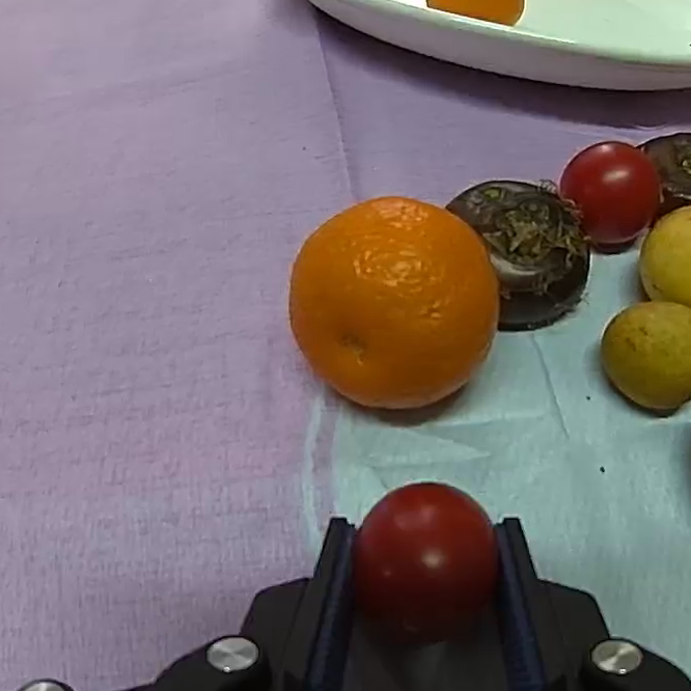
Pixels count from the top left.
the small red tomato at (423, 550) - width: 24 millimeters
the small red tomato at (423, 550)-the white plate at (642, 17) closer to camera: the small red tomato
